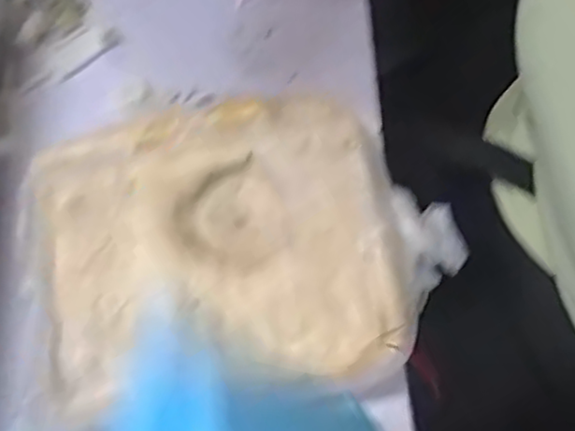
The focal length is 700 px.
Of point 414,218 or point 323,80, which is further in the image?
point 323,80

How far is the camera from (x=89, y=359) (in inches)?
13.51

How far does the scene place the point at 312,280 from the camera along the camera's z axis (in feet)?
1.156

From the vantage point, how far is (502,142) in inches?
17.42

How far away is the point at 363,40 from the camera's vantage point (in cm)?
42.6

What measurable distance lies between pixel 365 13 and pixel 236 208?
151mm

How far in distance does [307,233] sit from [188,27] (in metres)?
0.163

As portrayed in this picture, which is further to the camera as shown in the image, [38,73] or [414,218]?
[38,73]

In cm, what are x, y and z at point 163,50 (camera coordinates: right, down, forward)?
(-7.4, -9.9, 43.3)

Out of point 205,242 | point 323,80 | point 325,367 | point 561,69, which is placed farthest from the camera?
point 323,80

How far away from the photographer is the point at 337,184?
0.367 meters

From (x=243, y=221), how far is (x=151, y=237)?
0.049 metres

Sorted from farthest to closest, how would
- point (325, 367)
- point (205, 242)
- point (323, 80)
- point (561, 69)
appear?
point (323, 80), point (205, 242), point (325, 367), point (561, 69)

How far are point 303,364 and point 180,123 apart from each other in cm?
13.9

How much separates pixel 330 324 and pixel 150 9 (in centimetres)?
23.0

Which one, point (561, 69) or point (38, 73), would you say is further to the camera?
point (38, 73)

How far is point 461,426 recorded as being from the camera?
0.439 meters

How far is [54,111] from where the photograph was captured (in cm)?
41.6

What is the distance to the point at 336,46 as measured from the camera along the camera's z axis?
0.425 metres

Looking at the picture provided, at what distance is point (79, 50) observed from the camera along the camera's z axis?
1.408ft

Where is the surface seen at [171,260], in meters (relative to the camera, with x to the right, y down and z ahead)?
(-0.059, 0.023, 0.362)

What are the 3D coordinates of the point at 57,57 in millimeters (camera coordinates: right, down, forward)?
(-135, -93, 427)

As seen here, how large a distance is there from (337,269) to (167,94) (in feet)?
0.497
